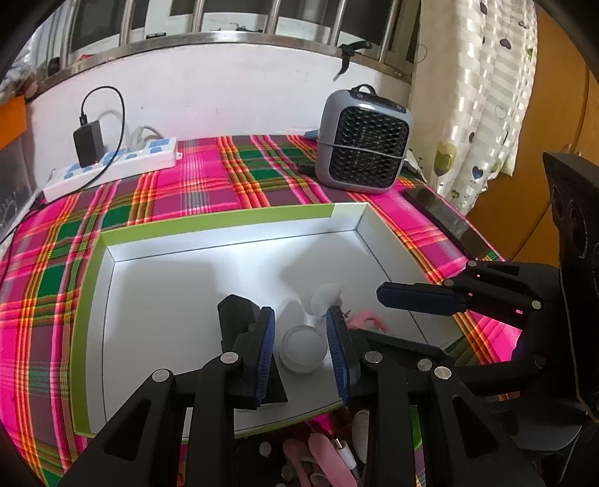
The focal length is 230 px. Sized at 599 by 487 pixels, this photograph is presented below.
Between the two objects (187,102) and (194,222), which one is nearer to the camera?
(194,222)

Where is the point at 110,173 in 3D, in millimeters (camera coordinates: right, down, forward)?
(-277, -120, 238)

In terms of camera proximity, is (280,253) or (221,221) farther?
(280,253)

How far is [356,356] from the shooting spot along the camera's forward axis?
0.079 meters

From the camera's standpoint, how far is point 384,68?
0.399 m

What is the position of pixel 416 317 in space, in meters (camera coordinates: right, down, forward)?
(0.098, 0.053, 0.170)

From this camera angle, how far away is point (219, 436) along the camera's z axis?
4.3cm

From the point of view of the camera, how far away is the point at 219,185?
10.36 inches

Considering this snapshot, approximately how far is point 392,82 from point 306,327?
610 mm

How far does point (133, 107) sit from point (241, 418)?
0.478m

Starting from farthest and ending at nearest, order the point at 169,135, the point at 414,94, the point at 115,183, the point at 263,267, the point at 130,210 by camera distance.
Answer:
the point at 414,94 > the point at 169,135 > the point at 115,183 > the point at 130,210 > the point at 263,267

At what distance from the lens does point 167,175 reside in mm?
264

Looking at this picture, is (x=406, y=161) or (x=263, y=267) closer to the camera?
(x=263, y=267)

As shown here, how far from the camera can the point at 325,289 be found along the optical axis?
0.151 metres

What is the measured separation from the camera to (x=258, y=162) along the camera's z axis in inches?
12.84

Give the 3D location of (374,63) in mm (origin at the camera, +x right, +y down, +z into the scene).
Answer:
(176, -449, 383)

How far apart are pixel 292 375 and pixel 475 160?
0.897 metres

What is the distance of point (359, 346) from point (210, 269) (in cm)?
13.0

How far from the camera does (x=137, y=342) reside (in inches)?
4.66

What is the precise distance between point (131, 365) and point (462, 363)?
25.1cm

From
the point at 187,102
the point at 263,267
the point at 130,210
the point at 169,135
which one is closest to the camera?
the point at 263,267

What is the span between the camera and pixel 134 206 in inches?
8.37

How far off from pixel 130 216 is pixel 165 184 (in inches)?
2.74
